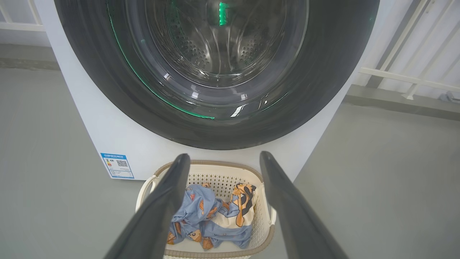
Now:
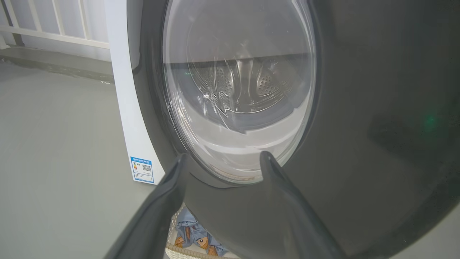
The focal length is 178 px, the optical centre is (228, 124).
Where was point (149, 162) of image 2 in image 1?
[124, 157]
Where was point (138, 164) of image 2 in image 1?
[111, 160]
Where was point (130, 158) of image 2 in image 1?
[101, 154]
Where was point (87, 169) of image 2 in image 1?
[56, 172]
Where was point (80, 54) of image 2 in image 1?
[35, 43]
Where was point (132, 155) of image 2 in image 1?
[102, 151]
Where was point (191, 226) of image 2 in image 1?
[180, 221]
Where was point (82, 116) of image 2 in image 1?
[45, 113]
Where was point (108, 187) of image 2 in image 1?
[83, 190]
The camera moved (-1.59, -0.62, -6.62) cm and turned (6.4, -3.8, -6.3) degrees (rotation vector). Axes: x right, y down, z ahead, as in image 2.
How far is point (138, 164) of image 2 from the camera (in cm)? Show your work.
Same point in image 1: (111, 160)
Lens distortion: small
With the camera's turn undone = (111, 160) rotated by (-6.4, 3.8, 6.3) degrees = (120, 167)
Disparity in x = 120 - 138 = -18 px
Pixels from centre = 120 - 228 = -108 px
Depth = (focal length * move right - pixels from centre * move ahead) / disparity = (178 * (-1.59) - (-108) * (-6.62)) / (-18) = (-283.02 - 714.96) / (-18) = -997.98 / (-18) = 55.4 cm
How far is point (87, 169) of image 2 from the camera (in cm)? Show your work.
Same point in image 1: (56, 172)
Lens distortion: too large to triangulate
Depth ≈ 61.2 cm
